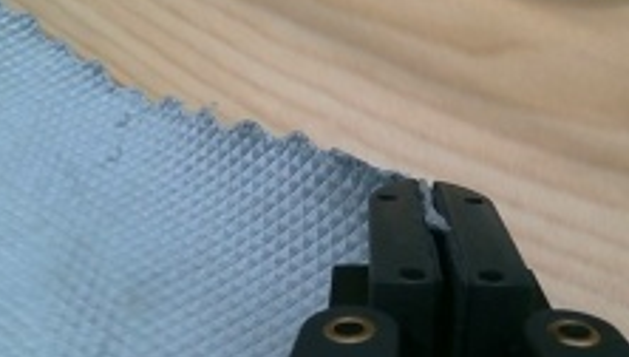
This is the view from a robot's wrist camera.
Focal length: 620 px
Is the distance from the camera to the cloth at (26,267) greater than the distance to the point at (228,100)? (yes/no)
no
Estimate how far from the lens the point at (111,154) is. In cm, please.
about 15.0 cm
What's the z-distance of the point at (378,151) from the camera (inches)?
about 5.9 in
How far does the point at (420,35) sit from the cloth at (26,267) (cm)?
about 11.6 cm
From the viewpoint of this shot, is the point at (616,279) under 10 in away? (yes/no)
yes
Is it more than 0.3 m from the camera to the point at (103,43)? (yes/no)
no
